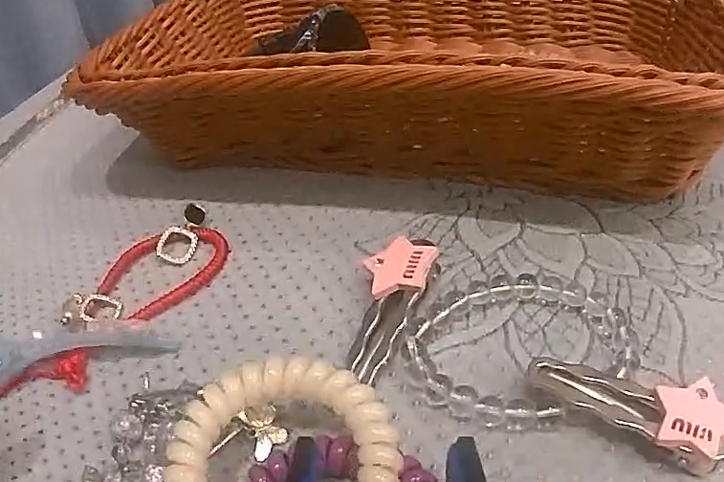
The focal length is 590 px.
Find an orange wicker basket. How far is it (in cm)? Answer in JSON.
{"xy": [546, 69], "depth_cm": 15.8}
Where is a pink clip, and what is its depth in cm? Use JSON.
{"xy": [403, 263], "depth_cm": 17.9}
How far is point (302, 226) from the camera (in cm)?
21.8
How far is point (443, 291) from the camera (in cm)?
18.5
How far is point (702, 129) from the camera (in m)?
0.161
